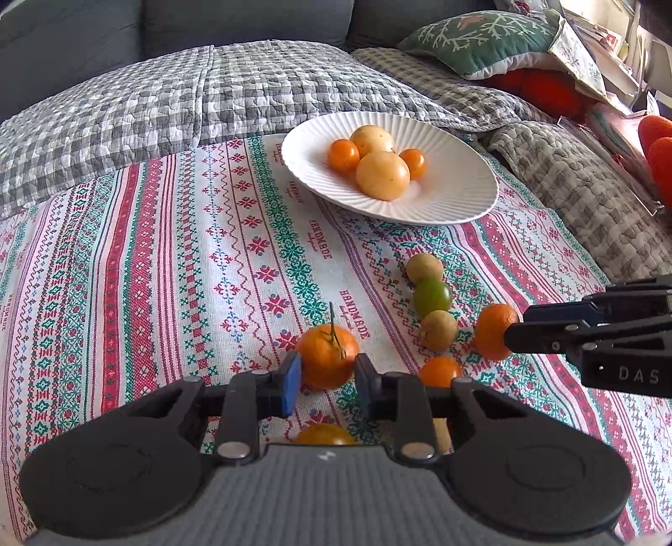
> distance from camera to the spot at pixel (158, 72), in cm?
Roughly 41.3 centimeters.
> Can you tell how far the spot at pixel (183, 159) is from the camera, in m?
About 0.312 meters from the camera.
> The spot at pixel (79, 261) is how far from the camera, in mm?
That's 213 millimeters.
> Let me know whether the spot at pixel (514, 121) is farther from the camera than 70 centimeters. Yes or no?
no
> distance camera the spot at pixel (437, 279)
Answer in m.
It's 0.212 meters away.
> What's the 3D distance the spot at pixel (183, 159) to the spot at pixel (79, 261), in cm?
They're about 16.8 centimeters apart.
